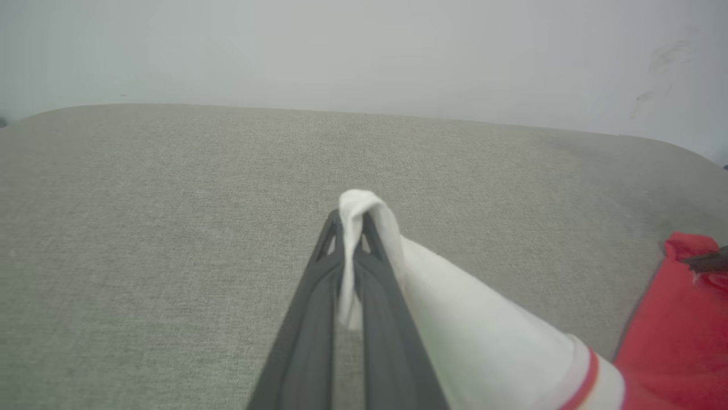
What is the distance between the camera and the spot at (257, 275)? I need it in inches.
Depth: 7.1 inches.

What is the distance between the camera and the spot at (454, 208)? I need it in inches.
Depth: 9.7 inches.

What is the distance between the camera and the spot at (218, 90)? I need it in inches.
Depth: 20.8 inches.

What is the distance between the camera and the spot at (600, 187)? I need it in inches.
Depth: 11.9 inches.

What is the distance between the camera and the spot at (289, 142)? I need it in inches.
Depth: 12.1 inches.

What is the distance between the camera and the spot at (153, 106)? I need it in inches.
Depth: 14.2 inches.

